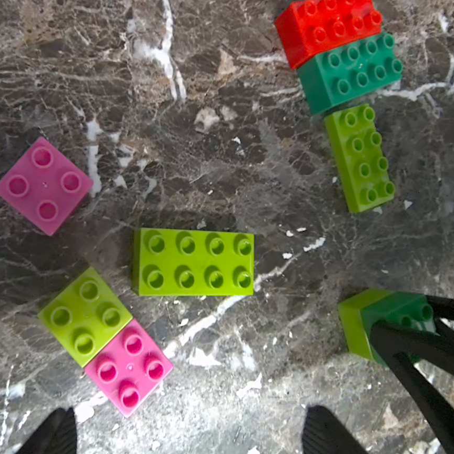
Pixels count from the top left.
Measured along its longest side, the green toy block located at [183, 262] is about 66mm.
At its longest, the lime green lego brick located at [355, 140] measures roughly 62mm.
